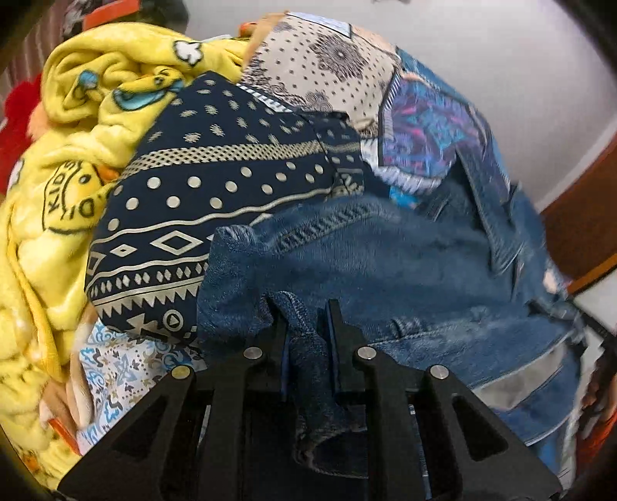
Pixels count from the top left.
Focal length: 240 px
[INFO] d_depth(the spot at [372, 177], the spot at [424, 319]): 9 cm.
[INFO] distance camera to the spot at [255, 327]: 10 cm.
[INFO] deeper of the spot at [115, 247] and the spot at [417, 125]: The spot at [417, 125].
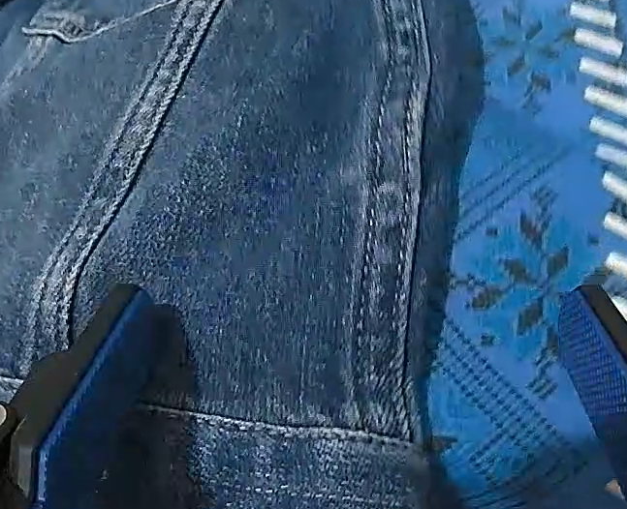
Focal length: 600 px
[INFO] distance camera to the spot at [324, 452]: 11 cm.
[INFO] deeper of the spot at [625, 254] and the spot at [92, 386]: The spot at [625, 254].
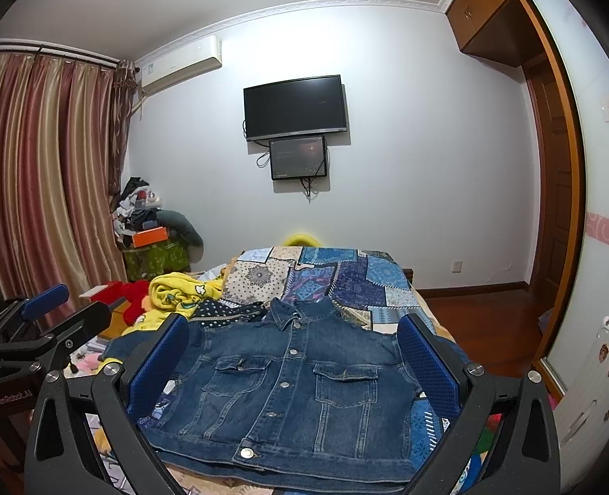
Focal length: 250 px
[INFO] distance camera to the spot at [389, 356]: 49 cm.
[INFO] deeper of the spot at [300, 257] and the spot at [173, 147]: The spot at [173, 147].
